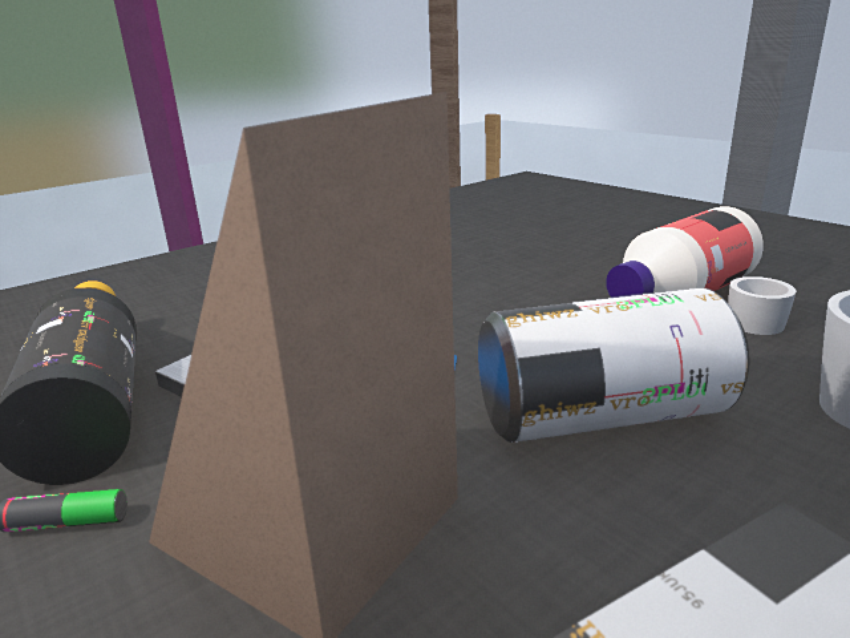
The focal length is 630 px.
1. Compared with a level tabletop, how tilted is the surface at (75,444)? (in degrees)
around 90°
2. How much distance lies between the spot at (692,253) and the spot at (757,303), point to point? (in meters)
around 0.053 meters
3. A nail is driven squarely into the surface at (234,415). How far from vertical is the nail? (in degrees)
around 90°
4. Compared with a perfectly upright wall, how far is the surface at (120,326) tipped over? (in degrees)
around 30°
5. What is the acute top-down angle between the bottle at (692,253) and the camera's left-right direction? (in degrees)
around 38°
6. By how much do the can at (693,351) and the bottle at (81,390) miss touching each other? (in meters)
around 0.179 meters
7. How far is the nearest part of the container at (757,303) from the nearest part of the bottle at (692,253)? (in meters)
around 0.011 meters
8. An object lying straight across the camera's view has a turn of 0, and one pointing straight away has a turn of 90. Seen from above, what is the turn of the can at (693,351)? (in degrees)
around 10°
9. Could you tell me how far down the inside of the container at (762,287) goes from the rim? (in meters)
around 0.020 meters
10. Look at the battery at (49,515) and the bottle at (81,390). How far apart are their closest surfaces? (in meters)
around 0.016 meters
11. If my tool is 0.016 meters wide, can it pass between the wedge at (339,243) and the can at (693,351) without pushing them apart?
yes
